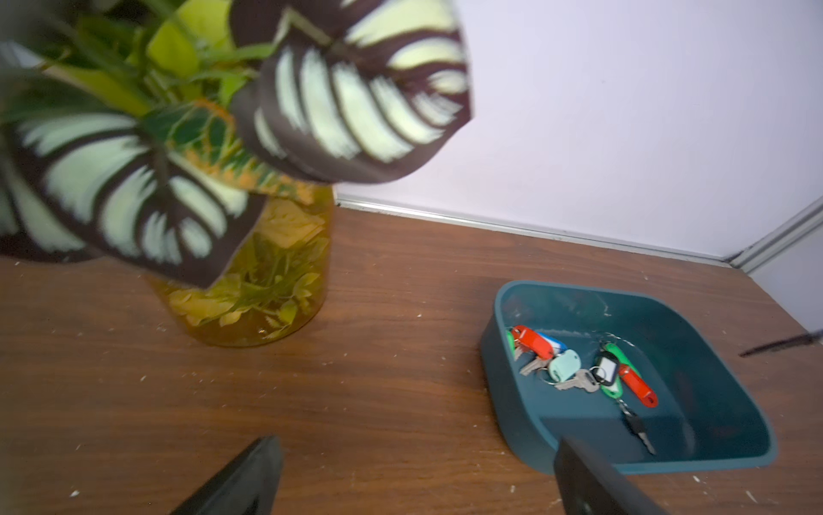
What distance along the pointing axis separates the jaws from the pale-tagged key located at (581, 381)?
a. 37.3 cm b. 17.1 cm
b. 17.1 cm
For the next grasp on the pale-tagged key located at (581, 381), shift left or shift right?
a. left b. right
b. right
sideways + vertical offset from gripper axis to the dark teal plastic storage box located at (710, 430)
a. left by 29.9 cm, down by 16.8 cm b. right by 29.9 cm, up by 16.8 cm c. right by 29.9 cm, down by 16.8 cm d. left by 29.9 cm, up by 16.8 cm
c. right by 29.9 cm, down by 16.8 cm
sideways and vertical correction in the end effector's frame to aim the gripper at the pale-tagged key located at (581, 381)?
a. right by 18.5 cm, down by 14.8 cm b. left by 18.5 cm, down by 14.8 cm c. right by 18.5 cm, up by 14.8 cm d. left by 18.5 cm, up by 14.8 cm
a. right by 18.5 cm, down by 14.8 cm
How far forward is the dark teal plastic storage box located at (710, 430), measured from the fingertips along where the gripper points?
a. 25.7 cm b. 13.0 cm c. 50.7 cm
b. 13.0 cm
